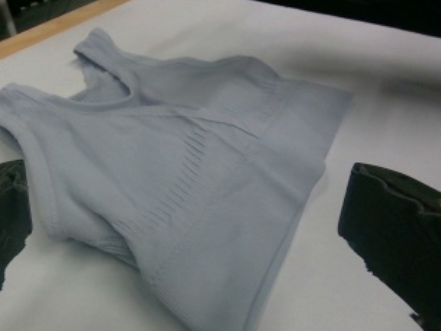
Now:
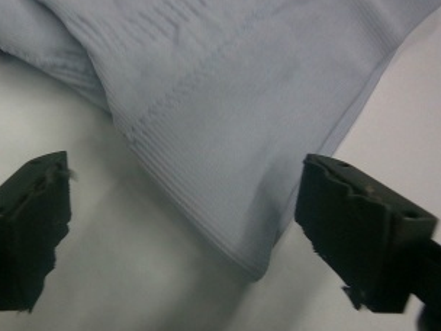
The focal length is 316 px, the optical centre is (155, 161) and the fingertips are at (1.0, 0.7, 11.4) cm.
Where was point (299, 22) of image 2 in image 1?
[239, 200]
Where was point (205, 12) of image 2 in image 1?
[184, 204]
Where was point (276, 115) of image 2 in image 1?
[234, 257]
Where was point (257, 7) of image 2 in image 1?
[212, 197]
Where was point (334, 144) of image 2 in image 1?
[275, 270]
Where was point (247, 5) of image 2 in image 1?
[206, 196]
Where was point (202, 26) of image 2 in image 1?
[183, 213]
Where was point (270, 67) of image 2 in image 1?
[226, 228]
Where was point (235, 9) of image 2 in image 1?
[200, 200]
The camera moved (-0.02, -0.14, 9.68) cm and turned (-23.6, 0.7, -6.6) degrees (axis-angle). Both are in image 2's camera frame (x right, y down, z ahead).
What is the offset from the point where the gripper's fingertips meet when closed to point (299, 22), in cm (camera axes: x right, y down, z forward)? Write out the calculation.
Match in image 1: (239, 200)
Lens distortion: small
With the camera's turn undone = (239, 200) rotated by (23.6, -0.7, 6.6) degrees = (240, 77)
Parallax in x = 240 - 299 = -59 px
Pixels from centre = 240 - 155 = 85 px
Depth = (focal length × move right - pixels from centre × move ahead) / parallax = (316 × (-0.02) - 85 × 9.68) / (-59) = (-6.32 - 822.8) / (-59) = -829.12 / (-59) = 14.1 cm
Right of the camera = (x - centre x) × depth / focal length = (299 - 155) × 14.1 / 316 = 6.4 cm
Down from the camera = (y - centre y) × depth / focal length = (22 - 161) × 14.1 / 316 = -6.2 cm
From the fingertips = (right, down, depth) - fingertips = (6.4, -6.2, 14.1) - (1.0, 0.7, 11.4) = (5.4, -6.9, 2.7) cm
Between the fingers? no
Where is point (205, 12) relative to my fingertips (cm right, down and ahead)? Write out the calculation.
Match in image 1: (184, 204)
Lens distortion: small
With the camera's turn undone = (184, 204) rotated by (23.6, -0.7, 6.6) degrees = (183, 75)
Parallax in y = 75 - 12 = 63 px
Pixels from centre = 75 - 161 = -86 px
Depth = (focal length × move down - pixels from centre × move ahead) / parallax = (316 × (-0.14) - (-86) × 9.68) / 63 = (-44.24 - (-832.48)) / 63 = 788.24 / 63 = 12.5 cm
Right of the camera = (x - centre x) × depth / focal length = (205 - 155) × 12.5 / 316 = 2.0 cm
Down from the camera = (y - centre y) × depth / focal length = (12 - 161) × 12.5 / 316 = -5.9 cm
From the fingertips = (right, down, depth) - fingertips = (2.0, -5.9, 12.5) - (1.0, 0.7, 11.4) = (1.0, -6.6, 1.1) cm
Between the fingers? no
